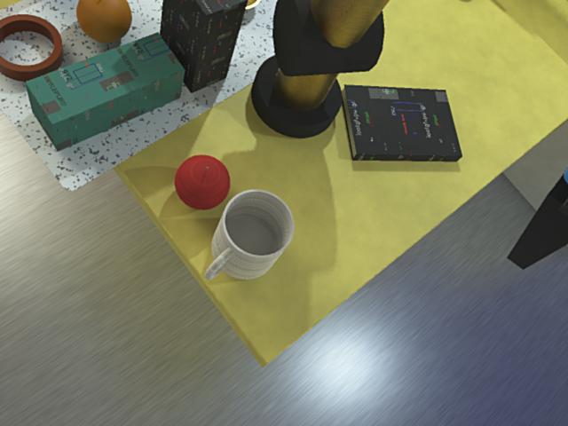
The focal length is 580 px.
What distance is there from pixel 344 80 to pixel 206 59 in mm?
252

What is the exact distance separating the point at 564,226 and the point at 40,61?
0.724m

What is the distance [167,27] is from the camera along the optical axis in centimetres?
81.9

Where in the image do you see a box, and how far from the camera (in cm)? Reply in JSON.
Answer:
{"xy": [106, 90], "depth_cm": 74.7}

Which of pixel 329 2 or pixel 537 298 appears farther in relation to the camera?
pixel 537 298

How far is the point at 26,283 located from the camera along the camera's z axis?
1396mm

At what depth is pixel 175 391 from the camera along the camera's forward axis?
1389mm

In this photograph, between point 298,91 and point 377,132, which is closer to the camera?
point 298,91

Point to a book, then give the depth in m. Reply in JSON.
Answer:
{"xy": [399, 124], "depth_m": 0.916}

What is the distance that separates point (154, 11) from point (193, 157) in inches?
11.48

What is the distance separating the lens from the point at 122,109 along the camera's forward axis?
0.780m

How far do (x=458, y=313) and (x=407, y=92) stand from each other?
91.8 cm

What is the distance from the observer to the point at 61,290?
1411 mm

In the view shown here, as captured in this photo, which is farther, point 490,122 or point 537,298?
point 537,298

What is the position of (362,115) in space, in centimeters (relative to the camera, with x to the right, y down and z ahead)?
(12.3, -15.2, 90.4)

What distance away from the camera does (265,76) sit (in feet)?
2.837

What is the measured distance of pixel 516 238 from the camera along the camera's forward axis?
181.9cm

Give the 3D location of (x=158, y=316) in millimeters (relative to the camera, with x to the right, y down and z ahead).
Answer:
(-313, 258, 1446)

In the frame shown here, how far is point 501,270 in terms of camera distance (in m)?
1.760
